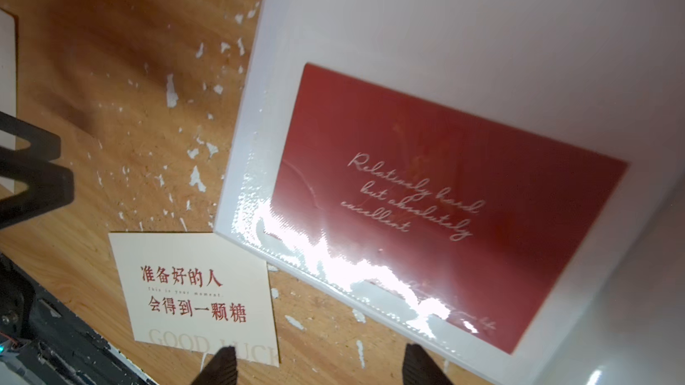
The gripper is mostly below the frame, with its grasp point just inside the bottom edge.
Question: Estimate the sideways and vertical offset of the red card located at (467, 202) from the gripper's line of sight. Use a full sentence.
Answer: To face the red card located at (467, 202) head-on, the hand should translate 7.0cm to the right and 2.8cm up.

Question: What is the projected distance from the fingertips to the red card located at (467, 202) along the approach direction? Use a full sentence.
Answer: Measured along the approach axis, the fingertips are short of the red card located at (467, 202) by 6.1cm.

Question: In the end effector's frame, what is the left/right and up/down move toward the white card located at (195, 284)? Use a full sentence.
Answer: The in-plane displacement from the gripper axis to the white card located at (195, 284) amounts to 10.0cm to the left and 6.0cm down.

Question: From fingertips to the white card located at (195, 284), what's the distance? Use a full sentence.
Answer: The straight-line distance between the gripper tips and the white card located at (195, 284) is 15.7cm.

